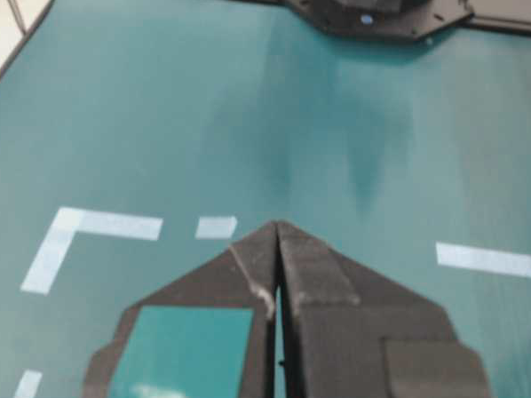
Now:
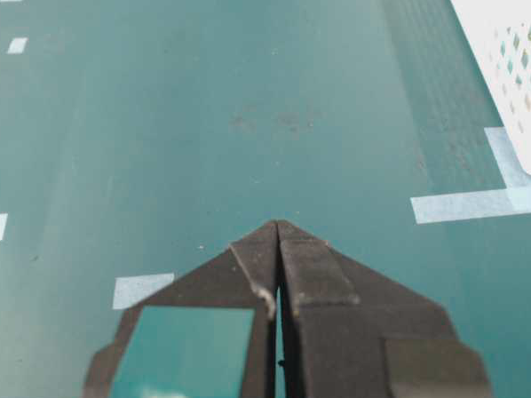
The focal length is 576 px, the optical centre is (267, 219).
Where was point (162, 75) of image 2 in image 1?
out of view
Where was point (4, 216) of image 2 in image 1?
out of view
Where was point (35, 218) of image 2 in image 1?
out of view
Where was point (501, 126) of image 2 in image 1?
out of view
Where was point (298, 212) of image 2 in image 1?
out of view
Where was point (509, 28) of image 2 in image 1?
out of view
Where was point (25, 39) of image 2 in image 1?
[39, 374]
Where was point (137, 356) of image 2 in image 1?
on the gripper
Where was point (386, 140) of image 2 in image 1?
out of view
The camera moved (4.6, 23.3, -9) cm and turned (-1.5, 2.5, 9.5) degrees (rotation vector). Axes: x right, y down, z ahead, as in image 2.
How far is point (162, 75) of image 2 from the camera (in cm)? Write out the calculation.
Same point in image 1: out of view, so can't triangulate
Depth: about 38.9 cm
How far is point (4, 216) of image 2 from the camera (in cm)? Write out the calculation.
Same point in image 1: out of view, so can't triangulate
Depth: about 31.5 cm
